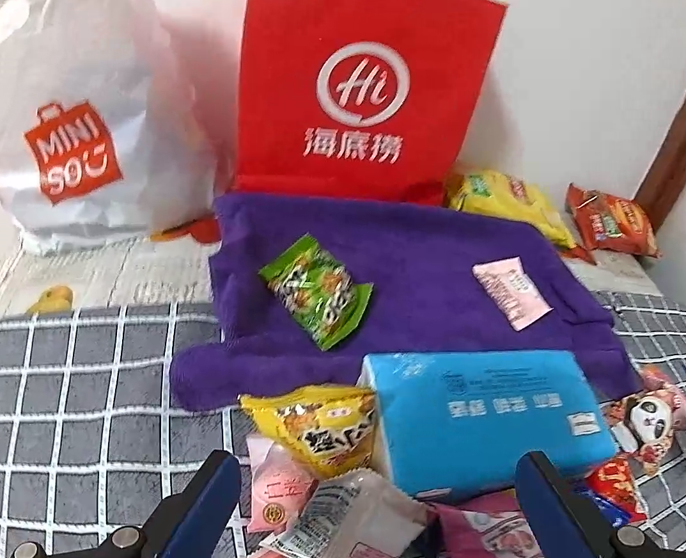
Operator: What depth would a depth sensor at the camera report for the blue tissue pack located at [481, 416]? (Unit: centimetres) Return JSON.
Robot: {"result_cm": 19.1}
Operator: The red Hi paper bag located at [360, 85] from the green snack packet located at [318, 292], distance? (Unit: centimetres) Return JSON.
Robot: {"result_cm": 20.4}
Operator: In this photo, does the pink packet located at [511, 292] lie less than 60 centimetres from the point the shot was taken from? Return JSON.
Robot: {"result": true}
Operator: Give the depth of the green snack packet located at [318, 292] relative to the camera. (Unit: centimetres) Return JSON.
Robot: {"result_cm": 27.7}
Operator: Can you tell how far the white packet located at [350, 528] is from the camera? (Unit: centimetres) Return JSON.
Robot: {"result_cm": 15.2}
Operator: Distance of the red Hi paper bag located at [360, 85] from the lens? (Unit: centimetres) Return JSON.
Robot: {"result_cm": 33.8}
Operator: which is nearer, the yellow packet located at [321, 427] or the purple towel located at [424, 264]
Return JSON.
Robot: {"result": "yellow packet"}
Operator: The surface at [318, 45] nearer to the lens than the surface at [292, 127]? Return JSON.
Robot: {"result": true}
